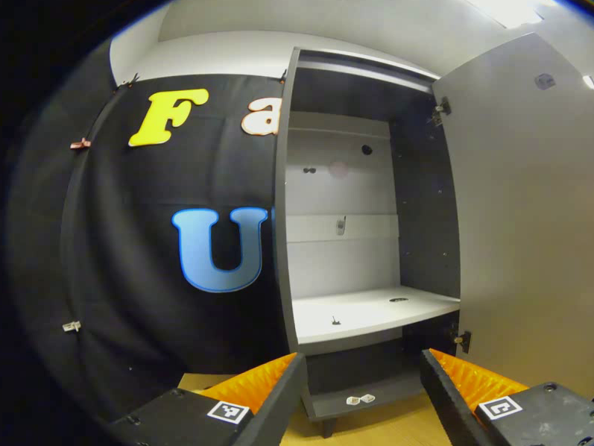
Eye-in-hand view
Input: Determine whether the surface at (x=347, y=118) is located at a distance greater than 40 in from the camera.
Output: No
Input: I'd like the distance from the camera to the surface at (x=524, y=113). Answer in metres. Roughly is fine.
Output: Approx. 0.21 m
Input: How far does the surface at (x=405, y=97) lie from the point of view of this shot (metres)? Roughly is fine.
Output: Approx. 0.50 m
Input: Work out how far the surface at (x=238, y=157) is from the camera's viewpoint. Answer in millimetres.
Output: Approx. 822 mm
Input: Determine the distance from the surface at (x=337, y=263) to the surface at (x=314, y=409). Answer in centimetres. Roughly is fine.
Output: Approx. 43 cm
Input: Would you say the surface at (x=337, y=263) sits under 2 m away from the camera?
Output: Yes
